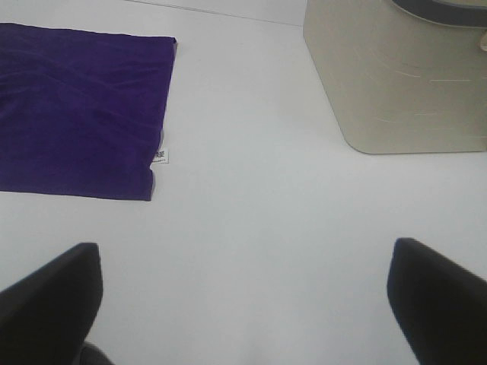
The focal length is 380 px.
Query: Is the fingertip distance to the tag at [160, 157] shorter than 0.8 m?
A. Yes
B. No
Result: A
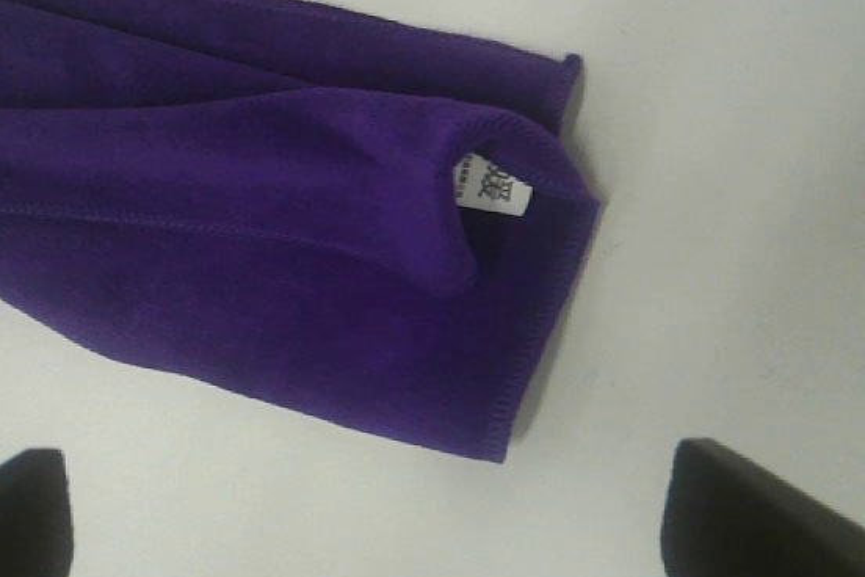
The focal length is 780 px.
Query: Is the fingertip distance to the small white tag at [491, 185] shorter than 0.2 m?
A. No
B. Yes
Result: B
